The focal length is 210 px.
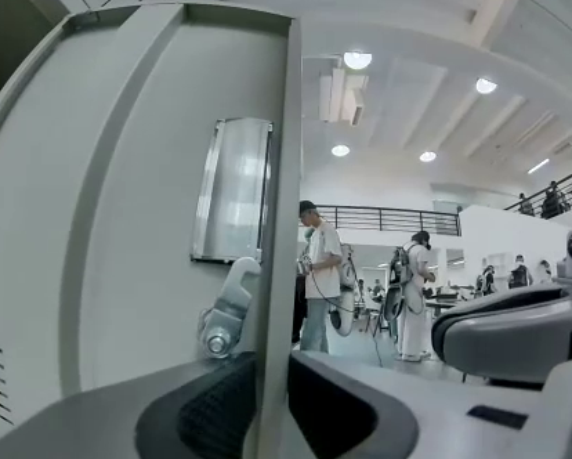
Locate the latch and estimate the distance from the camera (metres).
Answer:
[223, 322], 0.101 metres

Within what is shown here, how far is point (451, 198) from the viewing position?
5663mm

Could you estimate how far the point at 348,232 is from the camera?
6066 millimetres

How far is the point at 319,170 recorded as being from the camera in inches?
238.04

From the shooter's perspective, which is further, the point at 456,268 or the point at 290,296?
the point at 456,268

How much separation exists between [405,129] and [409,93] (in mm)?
985

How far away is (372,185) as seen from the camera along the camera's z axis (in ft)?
19.482

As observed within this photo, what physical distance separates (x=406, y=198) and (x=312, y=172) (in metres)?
2.869

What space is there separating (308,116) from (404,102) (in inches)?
87.89

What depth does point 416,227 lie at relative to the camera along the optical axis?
18.843 ft

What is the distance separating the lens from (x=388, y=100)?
412.3 centimetres

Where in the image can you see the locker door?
[131,203]

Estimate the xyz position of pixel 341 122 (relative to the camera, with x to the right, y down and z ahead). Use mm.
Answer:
(1401, -2671, 4922)

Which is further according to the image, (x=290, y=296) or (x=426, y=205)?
(x=426, y=205)

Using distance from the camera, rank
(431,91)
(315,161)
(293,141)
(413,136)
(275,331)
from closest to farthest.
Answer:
(275,331)
(293,141)
(431,91)
(413,136)
(315,161)

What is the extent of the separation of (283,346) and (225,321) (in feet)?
0.111

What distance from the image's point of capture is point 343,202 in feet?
19.975

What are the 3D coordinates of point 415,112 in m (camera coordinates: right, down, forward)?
(2.983, -2.735, 4.199)

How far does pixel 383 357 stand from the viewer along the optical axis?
2503 mm
